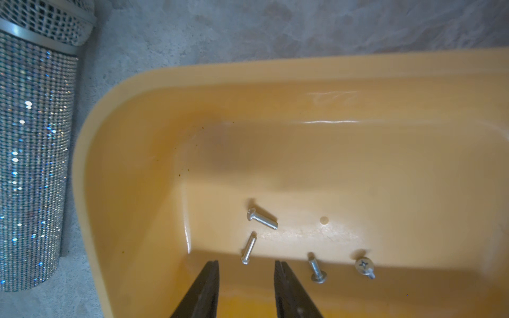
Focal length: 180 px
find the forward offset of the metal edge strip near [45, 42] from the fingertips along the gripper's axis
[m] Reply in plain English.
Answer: In the gripper's forward direction, the gap from the tips to the metal edge strip near [45, 42] measures 0.047 m.
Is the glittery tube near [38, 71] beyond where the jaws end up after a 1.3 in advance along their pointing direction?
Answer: Yes.
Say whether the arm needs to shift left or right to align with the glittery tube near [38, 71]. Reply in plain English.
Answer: To center on the glittery tube near [38, 71], the arm must translate left.
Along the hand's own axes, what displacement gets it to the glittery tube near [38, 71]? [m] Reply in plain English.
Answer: In the end effector's own frame, reaching the glittery tube near [38, 71] takes a move of 0.114 m to the left, 0.088 m up and 0.046 m forward.
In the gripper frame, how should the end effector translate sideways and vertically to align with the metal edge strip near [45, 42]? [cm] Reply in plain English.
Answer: To line the gripper up with the metal edge strip near [45, 42] in its own frame, it should move 10.4 cm to the left and 10.0 cm up.
